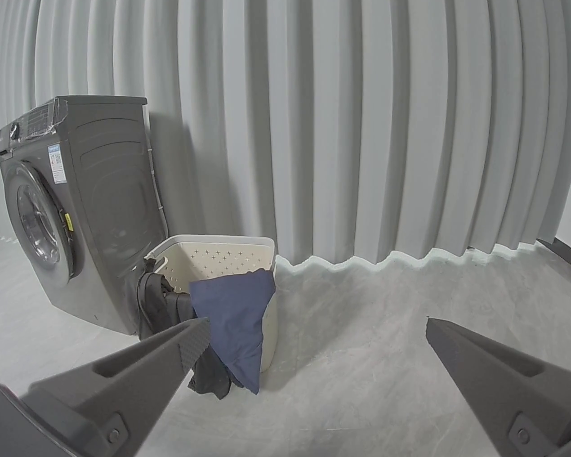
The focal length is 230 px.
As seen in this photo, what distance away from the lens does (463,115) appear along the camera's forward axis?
78.0 centimetres

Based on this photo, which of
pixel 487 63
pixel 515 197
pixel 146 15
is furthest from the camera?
pixel 515 197

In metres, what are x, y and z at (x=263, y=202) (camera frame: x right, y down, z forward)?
(-0.099, -0.116, 1.056)

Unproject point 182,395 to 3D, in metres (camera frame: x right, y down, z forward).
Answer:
(-0.314, 0.498, 0.598)

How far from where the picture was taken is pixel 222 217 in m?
1.130

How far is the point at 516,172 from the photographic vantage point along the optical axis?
0.827 m

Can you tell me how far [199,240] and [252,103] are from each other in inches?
22.22

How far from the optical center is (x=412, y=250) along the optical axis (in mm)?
1076

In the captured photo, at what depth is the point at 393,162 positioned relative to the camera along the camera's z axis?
888mm

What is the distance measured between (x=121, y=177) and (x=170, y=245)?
0.301 meters

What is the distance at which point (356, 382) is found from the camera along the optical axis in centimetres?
60.4

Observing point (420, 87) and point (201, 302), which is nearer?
point (201, 302)

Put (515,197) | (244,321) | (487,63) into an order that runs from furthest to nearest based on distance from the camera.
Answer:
(515,197) > (487,63) > (244,321)

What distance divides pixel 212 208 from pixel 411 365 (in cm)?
100.9

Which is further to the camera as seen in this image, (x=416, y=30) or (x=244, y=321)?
(x=416, y=30)

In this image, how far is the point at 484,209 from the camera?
942 mm

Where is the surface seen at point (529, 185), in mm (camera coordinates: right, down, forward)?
(1278, -194, 826)

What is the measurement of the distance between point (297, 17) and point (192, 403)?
4.448ft

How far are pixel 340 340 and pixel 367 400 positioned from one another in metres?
0.232

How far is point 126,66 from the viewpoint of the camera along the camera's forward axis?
2.749 ft

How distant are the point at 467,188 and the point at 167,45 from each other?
154.0 cm

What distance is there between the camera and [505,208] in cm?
89.3

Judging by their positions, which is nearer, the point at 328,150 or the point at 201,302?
the point at 201,302
